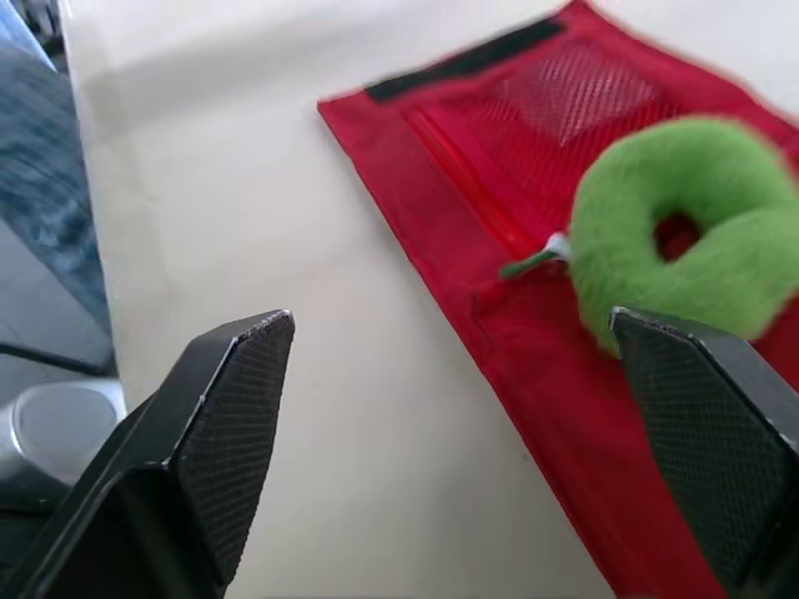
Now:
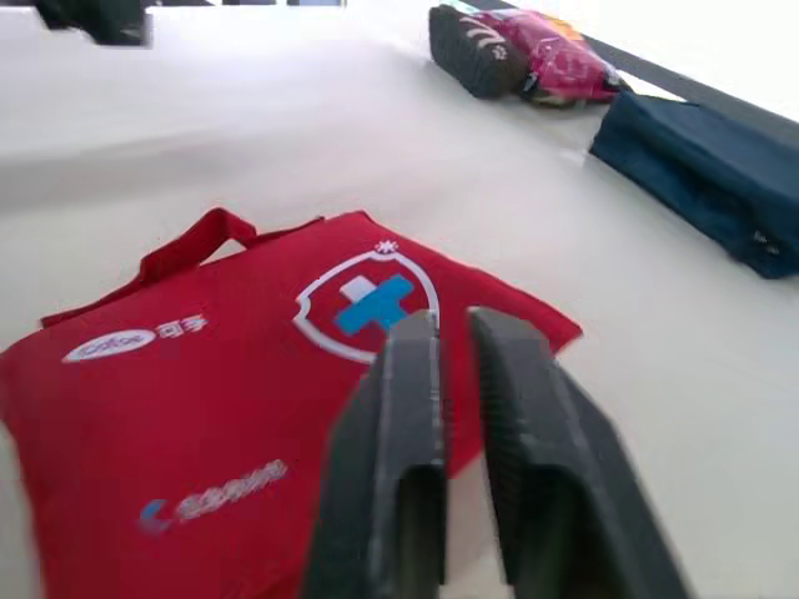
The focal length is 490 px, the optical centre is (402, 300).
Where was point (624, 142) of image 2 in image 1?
out of view
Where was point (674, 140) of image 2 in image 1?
out of view
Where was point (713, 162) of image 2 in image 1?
out of view
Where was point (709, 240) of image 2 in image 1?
out of view
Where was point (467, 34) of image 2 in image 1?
out of view
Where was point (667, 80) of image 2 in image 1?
out of view
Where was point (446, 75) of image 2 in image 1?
out of view
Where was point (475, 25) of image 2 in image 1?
out of view
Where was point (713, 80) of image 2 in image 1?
out of view
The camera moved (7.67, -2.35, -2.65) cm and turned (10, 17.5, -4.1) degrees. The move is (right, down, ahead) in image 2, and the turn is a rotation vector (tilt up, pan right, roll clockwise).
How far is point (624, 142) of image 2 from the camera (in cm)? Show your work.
In image 1: out of view, so can't triangulate
Estimated depth ≈ 46.7 cm
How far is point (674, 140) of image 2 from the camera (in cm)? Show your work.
In image 1: out of view, so can't triangulate
Estimated depth ≈ 42.5 cm
